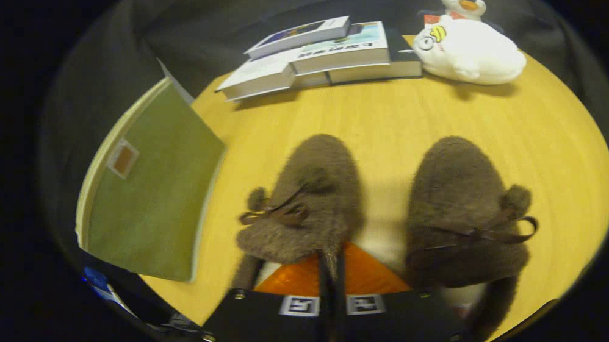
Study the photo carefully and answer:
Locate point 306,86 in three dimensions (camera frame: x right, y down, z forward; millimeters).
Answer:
(-1, -178, 341)

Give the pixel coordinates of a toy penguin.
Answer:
(461, 1)

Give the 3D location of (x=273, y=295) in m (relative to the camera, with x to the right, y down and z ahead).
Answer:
(-0.015, 0.060, 0.068)

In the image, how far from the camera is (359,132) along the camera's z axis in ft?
0.799

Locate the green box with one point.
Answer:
(150, 201)

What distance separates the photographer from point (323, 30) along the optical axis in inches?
11.47

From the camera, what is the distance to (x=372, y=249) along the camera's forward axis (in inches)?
6.48

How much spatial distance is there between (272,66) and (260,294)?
36.7 cm

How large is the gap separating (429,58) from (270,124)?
28.7 centimetres

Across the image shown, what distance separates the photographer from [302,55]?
294mm

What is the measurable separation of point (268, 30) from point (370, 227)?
750mm

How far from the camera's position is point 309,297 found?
0.219 feet

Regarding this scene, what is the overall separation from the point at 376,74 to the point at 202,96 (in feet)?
1.949

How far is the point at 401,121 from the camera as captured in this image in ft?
0.743

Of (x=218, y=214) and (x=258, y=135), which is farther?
(x=258, y=135)

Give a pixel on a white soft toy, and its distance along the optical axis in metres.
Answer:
(467, 49), 0.150 metres

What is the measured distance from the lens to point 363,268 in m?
0.096

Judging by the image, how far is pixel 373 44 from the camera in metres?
0.240

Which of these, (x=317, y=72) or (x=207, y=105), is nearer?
(x=317, y=72)

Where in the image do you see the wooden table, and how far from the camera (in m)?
(400, 122), 0.227 m

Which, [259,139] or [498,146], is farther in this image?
[259,139]
